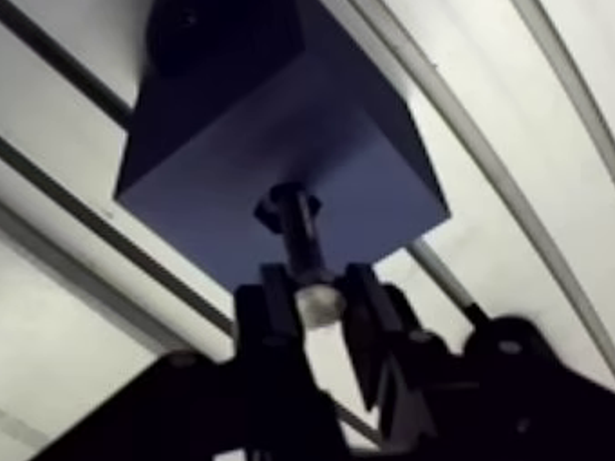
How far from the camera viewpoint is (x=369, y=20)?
9.86 inches

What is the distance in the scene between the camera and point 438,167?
11.42 inches

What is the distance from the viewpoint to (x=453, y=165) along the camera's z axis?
0.954ft

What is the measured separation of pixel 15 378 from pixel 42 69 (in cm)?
18.4

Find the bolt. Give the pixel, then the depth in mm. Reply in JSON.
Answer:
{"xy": [293, 230], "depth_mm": 192}

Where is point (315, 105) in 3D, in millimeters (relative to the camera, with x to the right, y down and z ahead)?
(3, -34, 188)

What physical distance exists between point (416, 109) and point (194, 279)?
5.06 inches

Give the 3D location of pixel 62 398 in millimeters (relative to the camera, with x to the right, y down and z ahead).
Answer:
(-133, 94, 359)

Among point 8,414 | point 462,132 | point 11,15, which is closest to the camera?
point 11,15

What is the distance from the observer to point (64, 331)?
0.324 meters

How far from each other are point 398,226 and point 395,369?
0.088 m

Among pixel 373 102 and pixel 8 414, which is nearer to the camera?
pixel 373 102

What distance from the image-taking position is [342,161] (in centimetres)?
20.1

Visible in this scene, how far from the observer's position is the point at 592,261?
0.335 meters

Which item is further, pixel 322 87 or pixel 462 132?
pixel 462 132

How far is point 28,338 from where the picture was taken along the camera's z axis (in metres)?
0.326

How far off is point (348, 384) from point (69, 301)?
0.160 m

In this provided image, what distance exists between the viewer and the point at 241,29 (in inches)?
8.59
